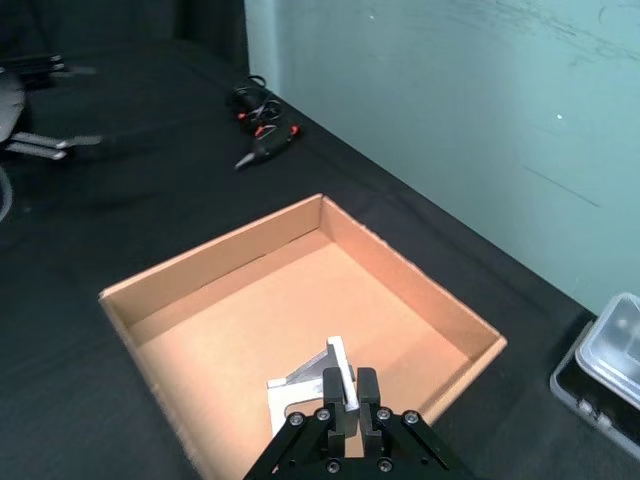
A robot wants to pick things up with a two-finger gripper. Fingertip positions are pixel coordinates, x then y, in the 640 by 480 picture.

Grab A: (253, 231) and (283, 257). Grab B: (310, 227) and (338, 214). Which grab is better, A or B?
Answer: A

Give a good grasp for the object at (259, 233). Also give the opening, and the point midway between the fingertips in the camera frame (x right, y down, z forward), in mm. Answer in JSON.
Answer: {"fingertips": [[406, 393], [456, 447]], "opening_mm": 43, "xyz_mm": [72, 117, 255]}

